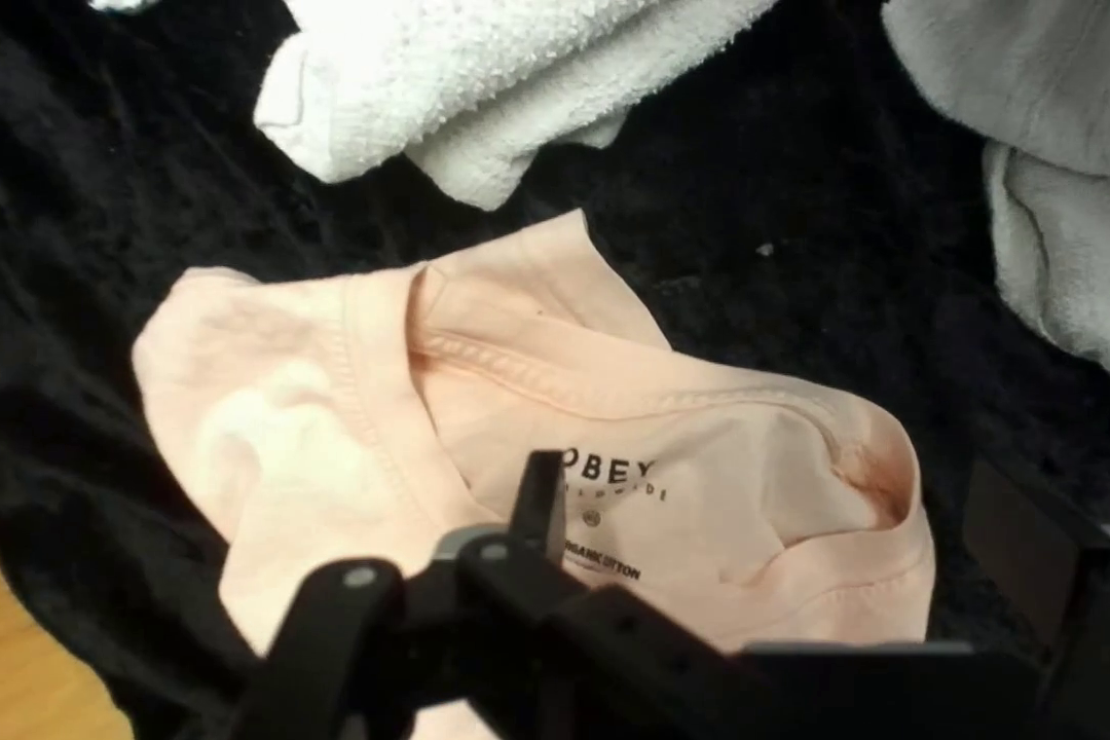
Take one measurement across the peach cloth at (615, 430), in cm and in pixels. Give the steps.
Actual size ≈ 21.5 cm
Edge pixels: (153, 435), (902, 428)
Apparent size = √((902 - 153)² + (435 - 428)²) = 749 px
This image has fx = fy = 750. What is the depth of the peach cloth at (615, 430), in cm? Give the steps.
Distance from the camera = focal length × actual size / apparent size = 750 × 21.5 / 749 = 21.5 cm
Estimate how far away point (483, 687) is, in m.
0.116
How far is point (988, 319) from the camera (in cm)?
22.7
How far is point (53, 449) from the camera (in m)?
0.236
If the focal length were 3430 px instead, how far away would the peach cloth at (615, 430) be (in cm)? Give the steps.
Distance from the camera = focal length × actual size / apparent size = 3430 × 21.5 / 749 = 98.5 cm
